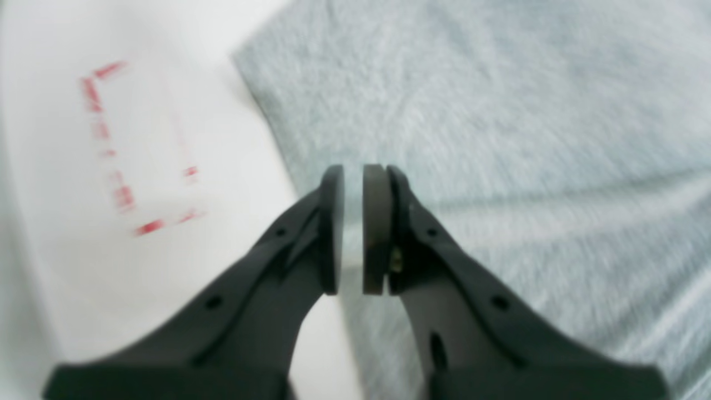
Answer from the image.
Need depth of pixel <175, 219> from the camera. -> approximately 26.8 centimetres
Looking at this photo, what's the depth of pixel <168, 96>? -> approximately 26.1 centimetres
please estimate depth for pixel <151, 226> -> approximately 27.4 centimetres
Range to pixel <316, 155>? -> approximately 23.9 centimetres
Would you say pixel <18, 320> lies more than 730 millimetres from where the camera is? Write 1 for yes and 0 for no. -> 0
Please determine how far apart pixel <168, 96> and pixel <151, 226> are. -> approximately 11.8 centimetres
